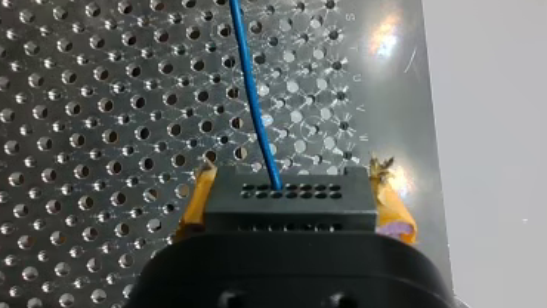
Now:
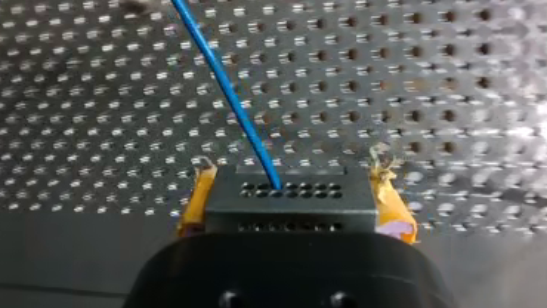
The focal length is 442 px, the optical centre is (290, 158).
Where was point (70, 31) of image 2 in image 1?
out of view
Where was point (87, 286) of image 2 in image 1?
out of view
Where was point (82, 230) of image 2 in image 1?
out of view
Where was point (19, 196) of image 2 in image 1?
out of view
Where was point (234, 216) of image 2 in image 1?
on the gripper
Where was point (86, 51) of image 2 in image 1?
out of view
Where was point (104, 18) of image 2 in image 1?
out of view
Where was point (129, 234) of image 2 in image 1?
out of view
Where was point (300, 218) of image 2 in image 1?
on the gripper
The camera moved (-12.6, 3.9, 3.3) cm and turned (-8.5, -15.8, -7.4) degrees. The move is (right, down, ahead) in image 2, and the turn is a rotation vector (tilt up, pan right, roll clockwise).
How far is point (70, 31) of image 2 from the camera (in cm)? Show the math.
Match in image 1: out of view, so can't triangulate
Depth: about 32.8 cm
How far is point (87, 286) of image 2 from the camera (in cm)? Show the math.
Match in image 1: out of view, so can't triangulate
Depth: about 36.2 cm
